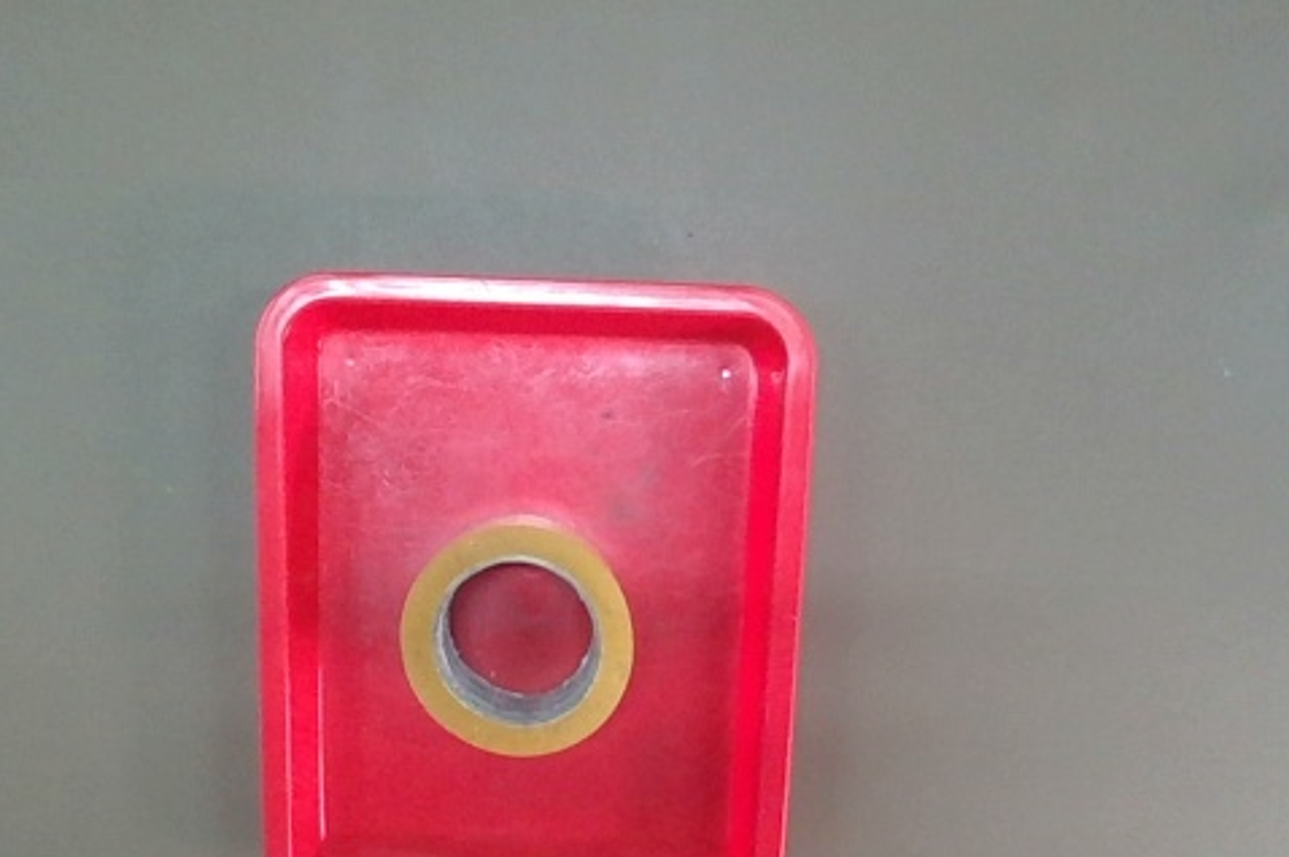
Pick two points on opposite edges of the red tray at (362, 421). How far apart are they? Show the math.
True size ≈ 26.5 cm
Edges: (260, 604), (799, 616)
Size in pixels = √((799 − 260)² + (616 − 604)²) = 539 px
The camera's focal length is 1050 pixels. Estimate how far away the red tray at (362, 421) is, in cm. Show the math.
Distance = focal length × true size ÷ size in pixels = 1050 × 26.5 ÷ 539 = 51.6 cm
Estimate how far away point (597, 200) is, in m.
0.506
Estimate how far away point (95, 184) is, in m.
0.503
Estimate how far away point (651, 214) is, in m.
0.507
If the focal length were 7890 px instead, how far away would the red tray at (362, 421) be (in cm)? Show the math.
Distance = focal length × true size ÷ size in pixels = 7890 × 26.5 ÷ 539 = 387.9 cm
